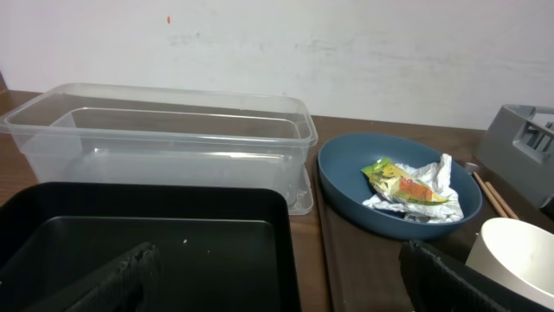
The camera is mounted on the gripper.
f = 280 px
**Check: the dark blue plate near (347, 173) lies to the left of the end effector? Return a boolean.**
False

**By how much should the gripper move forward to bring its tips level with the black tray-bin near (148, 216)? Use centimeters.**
18.3 cm

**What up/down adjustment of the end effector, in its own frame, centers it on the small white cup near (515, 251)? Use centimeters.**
Down: 10.6 cm

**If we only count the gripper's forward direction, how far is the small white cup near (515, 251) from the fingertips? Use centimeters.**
10.8 cm

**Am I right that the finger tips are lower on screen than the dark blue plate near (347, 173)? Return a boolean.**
True

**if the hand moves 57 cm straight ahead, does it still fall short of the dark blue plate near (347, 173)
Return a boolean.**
False

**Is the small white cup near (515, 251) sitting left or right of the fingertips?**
Right

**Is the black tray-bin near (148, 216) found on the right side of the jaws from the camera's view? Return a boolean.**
False

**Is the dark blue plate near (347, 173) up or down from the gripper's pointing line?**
Down

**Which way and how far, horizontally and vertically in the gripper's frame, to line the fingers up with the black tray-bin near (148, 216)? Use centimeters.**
Left: 14.7 cm, down: 12.7 cm

